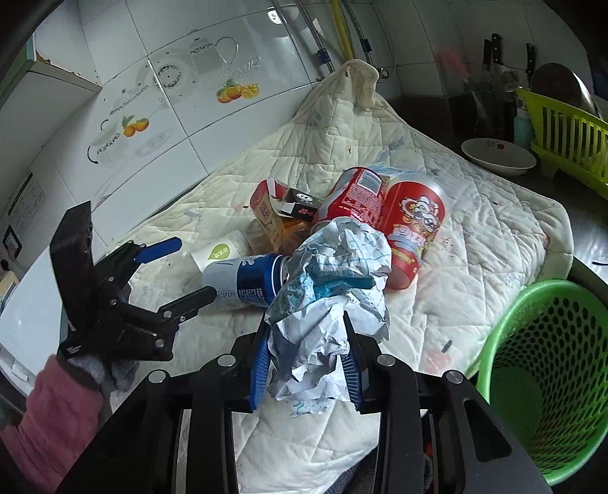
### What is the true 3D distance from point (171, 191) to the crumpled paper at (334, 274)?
about 51.3 centimeters

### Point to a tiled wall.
(170, 95)

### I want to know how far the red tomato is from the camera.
I can't see the red tomato here.

